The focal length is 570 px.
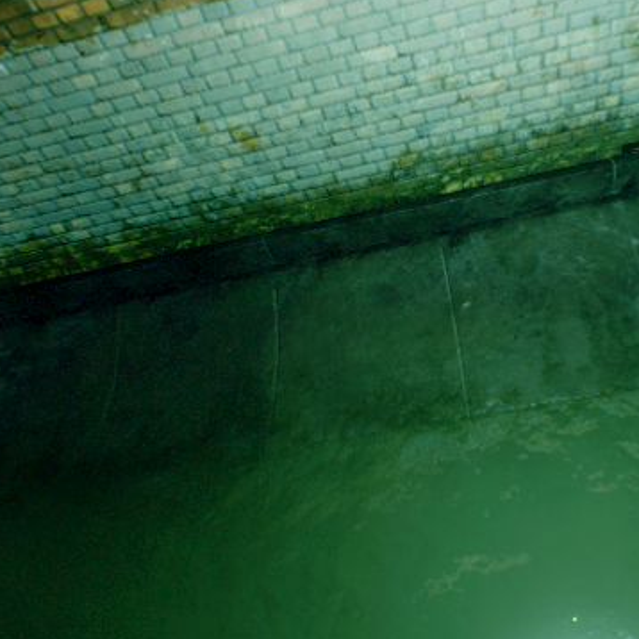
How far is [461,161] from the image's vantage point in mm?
3731

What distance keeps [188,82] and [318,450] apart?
2.39 meters

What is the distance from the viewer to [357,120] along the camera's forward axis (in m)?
3.60

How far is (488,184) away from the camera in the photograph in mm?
3829

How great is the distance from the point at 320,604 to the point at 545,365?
5.88 ft

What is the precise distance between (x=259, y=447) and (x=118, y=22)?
2617 mm

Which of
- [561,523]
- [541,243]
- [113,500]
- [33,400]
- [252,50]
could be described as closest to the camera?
[561,523]

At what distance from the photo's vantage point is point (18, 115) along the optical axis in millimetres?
3812

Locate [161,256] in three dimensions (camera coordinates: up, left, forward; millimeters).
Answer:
(503, 1159, 4532)

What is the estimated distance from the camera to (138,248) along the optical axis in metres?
4.52

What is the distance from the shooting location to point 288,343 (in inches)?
162

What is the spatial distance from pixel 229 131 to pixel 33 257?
1.96 m

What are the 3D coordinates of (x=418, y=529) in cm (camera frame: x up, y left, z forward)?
(-110, -55, 308)

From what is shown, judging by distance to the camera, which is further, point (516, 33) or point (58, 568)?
point (58, 568)

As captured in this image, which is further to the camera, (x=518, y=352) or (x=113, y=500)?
(x=113, y=500)

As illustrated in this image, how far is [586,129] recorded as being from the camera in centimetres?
347

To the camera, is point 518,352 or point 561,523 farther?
point 518,352

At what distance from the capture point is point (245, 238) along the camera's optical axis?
14.2ft

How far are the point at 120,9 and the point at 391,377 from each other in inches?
105

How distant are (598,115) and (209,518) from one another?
11.4 feet

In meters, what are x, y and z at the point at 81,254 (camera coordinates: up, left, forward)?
(0.52, 1.76, 4.61)

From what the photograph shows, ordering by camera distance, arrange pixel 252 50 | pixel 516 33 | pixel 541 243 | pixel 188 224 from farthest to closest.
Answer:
pixel 188 224, pixel 541 243, pixel 252 50, pixel 516 33

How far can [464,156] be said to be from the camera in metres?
3.70
